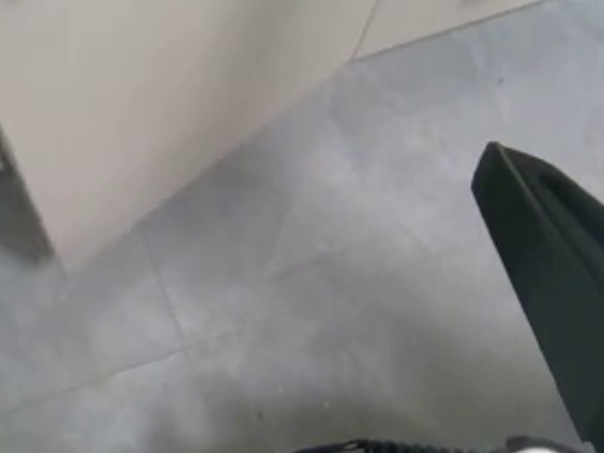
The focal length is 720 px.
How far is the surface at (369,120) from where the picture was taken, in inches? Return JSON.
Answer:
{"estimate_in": 36.8}
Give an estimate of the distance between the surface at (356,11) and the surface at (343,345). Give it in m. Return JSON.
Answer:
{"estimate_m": 0.359}
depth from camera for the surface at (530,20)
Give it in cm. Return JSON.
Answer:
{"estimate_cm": 102.9}
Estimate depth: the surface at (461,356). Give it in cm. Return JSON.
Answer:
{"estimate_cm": 81.9}
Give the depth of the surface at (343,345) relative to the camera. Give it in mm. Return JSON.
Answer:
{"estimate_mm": 809}
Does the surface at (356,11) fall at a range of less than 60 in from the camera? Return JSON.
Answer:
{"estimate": true}
